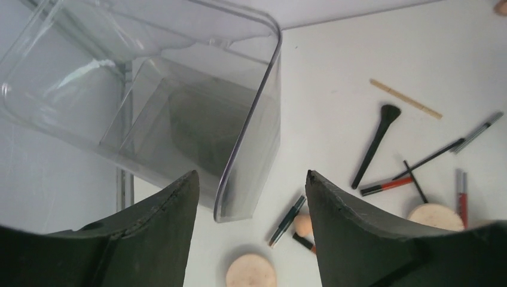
The round compact @ (250, 272) lies ahead of the gripper tips, along the gripper axis, by 3.1 centimeters.
The arm's lateral step to align the jaws with the round compact @ (250, 272) is 0.5 centimeters left.
